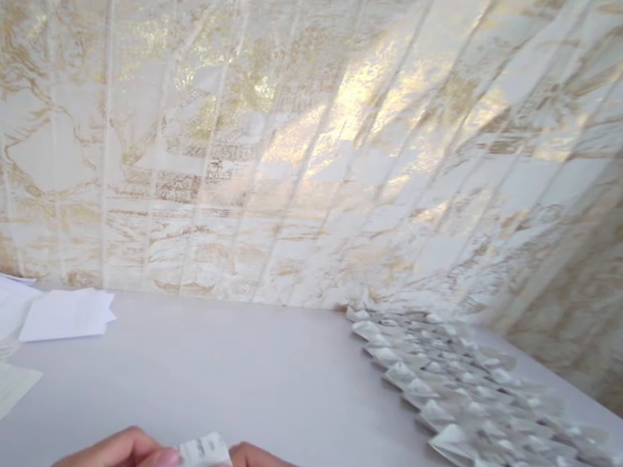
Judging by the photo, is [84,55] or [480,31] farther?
[480,31]

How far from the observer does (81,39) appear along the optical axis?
233mm

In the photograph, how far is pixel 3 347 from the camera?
287mm

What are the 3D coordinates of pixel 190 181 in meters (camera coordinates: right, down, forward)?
(-0.156, -0.091, 0.364)

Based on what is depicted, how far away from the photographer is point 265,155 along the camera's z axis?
37.7cm

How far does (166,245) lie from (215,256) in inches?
3.32

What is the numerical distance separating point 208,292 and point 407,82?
0.497 metres

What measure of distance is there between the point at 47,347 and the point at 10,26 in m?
0.499

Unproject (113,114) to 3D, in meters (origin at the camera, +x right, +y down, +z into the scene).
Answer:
(-0.227, -0.188, 0.285)

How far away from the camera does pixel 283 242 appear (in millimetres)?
498

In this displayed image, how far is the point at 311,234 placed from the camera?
1.654 ft

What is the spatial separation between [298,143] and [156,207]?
223 mm

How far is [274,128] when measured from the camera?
1.175 ft

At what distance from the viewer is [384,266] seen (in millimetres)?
613

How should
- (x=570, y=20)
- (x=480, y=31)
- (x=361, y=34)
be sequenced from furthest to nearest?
1. (x=570, y=20)
2. (x=480, y=31)
3. (x=361, y=34)

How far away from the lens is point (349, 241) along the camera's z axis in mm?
541

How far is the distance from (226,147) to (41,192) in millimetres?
269

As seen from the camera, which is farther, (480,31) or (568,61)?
(568,61)

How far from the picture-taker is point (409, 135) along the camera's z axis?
1.456 feet

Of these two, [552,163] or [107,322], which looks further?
[552,163]

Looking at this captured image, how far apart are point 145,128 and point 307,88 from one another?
20.1cm

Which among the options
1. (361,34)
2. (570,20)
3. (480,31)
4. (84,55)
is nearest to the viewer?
(84,55)

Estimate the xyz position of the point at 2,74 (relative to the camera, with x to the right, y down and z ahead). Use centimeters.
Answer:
(-33.7, -23.8, 22.3)
